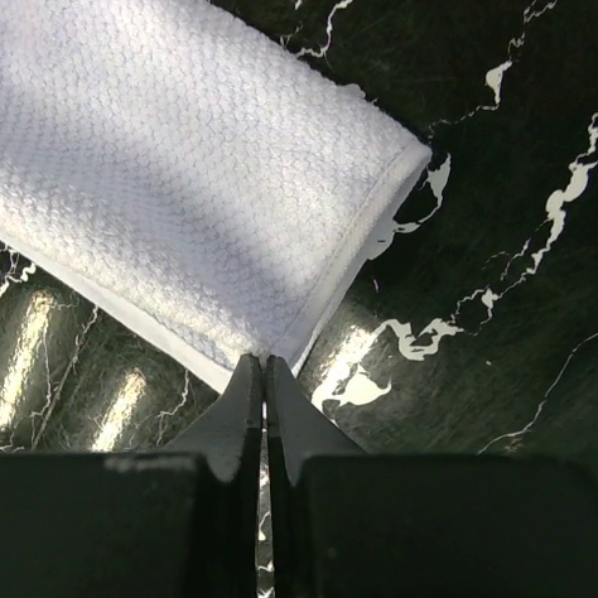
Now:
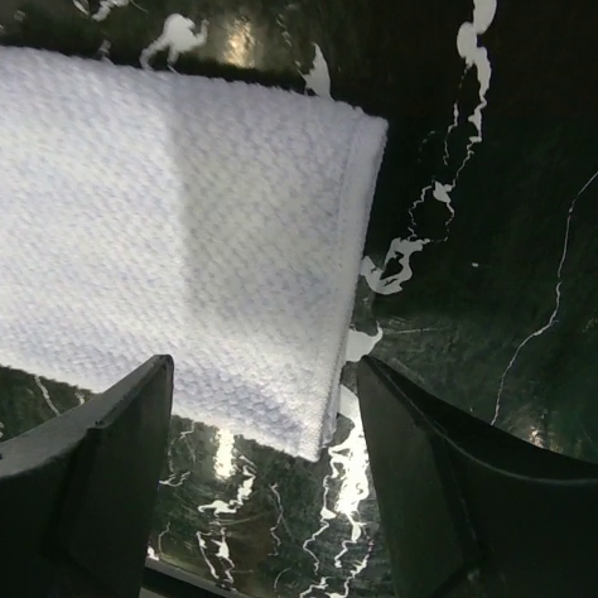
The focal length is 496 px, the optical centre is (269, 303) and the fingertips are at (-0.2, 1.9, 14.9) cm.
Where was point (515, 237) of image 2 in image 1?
[526, 354]
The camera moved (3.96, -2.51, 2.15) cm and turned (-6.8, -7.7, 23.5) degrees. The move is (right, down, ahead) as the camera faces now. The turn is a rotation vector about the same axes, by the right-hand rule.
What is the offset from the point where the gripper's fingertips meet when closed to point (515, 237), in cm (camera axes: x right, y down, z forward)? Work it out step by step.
Match in image 1: (526, 354)
Lens distortion: small
With the camera's turn undone = (526, 354) rotated by (6.8, 7.7, -23.5) degrees = (605, 167)
Shift in x = 605 − 515 = 90 px
Pixels from centre = 605 − 269 = 336 px
Depth = (focal length × move right − pixels from centre × move ahead) / shift = (496 × 3.96 − 336 × 2.15) / 90 = (1964.16 − 722.4) / 90 = 1241.76 / 90 = 13.8 cm
Right of the camera = (x − centre x) × depth / focal length = (515 − 269) × 13.8 / 496 = 6.8 cm
Down from the camera = (y − centre y) × depth / focal length = (237 − 303) × 13.8 / 496 = -1.8 cm
Offset = (right, down, depth) − fingertips = (6.8, -1.8, 13.8) − (-0.2, 1.9, 14.9) = (7.0, -3.7, -1.1) cm
Would the fingertips close on that exact spot? no
